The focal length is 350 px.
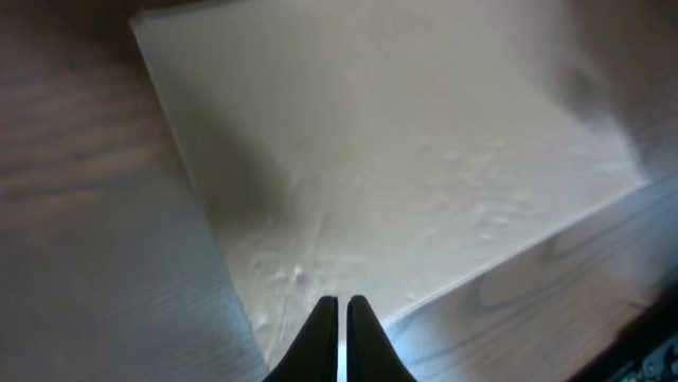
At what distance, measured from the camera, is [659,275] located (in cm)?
40.7

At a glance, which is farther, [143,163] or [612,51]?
[612,51]

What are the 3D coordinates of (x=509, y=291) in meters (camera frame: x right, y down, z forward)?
(0.161, 0.096, 0.329)

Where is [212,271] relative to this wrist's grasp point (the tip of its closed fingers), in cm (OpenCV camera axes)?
(-8.8, 2.1, 14.0)

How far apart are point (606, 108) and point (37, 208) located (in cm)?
47.6

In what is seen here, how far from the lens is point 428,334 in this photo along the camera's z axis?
0.996ft

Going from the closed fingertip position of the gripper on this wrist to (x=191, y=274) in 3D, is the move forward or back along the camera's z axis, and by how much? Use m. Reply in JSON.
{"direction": "forward", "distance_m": 0.135}

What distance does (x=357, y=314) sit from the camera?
81 millimetres

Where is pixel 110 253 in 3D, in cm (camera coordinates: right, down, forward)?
(-14.5, 3.8, 21.3)

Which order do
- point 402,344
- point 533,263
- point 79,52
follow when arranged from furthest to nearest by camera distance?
1. point 533,263
2. point 402,344
3. point 79,52

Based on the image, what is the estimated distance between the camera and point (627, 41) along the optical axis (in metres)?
0.341

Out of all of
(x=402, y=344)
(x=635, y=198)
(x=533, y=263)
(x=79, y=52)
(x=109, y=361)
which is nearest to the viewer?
(x=79, y=52)

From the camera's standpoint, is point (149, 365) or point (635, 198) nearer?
point (149, 365)

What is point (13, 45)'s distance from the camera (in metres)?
0.185

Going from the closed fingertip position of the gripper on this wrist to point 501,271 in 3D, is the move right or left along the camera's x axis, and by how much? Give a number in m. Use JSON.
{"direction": "right", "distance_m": 0.151}

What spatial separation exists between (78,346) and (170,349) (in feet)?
0.172

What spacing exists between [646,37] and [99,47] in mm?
484

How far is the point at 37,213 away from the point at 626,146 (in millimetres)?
509

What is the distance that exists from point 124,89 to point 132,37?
3.1 cm

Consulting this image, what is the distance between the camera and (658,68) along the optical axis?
361 mm

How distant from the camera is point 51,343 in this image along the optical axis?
208mm

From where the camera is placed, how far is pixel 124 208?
0.697ft

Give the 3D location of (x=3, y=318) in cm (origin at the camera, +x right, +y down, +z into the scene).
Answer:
(-19.7, 7.4, 19.9)

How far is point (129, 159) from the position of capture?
0.689 ft

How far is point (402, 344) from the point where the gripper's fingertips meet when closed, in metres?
0.229

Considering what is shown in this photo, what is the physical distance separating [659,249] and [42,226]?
58.8 centimetres

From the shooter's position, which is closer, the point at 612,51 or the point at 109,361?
the point at 109,361
